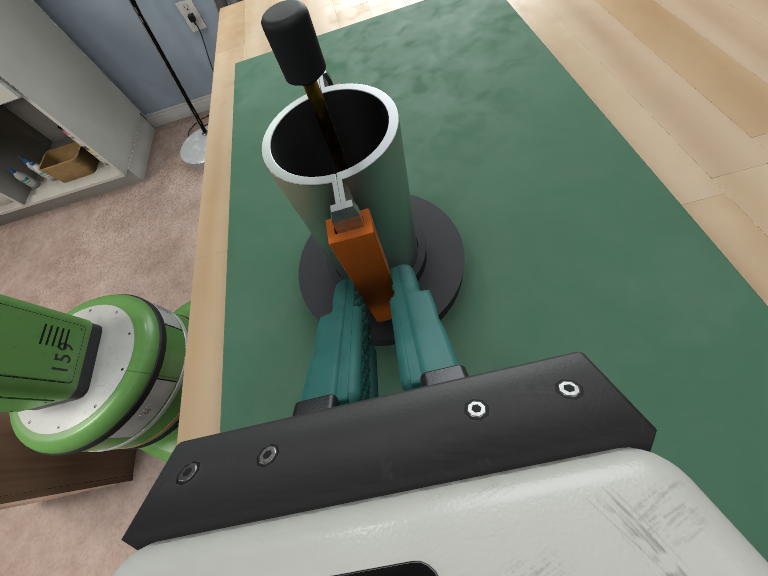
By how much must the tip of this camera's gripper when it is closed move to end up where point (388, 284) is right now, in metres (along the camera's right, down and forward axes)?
(0.004, -0.006, -0.012)

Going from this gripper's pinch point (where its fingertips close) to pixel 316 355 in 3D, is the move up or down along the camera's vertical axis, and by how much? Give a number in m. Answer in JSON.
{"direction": "down", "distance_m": 0.019}

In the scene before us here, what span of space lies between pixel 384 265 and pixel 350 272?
0.58 inches

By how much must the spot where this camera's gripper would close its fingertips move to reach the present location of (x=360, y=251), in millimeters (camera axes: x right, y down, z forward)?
(-7, -18, -41)

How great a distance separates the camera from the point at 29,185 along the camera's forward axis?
1.75 metres

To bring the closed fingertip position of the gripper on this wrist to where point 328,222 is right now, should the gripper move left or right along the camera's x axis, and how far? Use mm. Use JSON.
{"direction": "left", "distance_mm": 18}

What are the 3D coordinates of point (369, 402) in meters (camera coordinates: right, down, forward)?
(-0.003, 0.025, 0.066)

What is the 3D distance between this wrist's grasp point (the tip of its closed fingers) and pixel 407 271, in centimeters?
2.4

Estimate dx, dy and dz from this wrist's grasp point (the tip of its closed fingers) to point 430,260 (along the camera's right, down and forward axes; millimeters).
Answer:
(33, -22, 44)

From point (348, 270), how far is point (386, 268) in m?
0.02

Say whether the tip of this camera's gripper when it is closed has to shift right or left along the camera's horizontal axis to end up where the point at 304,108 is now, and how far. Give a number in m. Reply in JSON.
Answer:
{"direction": "left", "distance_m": 0.032}

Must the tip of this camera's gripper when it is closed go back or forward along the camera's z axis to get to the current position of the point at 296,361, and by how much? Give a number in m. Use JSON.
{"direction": "forward", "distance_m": 0.046}

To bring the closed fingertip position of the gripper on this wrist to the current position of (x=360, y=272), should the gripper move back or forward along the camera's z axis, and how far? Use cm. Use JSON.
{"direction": "back", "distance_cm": 2.7}

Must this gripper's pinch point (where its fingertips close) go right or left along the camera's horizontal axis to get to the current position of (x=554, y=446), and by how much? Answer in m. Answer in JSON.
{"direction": "right", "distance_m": 0.030}

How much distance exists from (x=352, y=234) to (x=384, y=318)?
0.09 m

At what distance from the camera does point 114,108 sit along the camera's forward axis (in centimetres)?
173.3

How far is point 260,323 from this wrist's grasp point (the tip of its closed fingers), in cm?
11.0

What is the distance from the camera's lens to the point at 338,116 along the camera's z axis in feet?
0.45

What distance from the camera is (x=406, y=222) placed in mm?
149

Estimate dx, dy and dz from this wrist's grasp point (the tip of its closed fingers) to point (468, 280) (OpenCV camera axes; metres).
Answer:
(0.060, -0.009, 0.048)
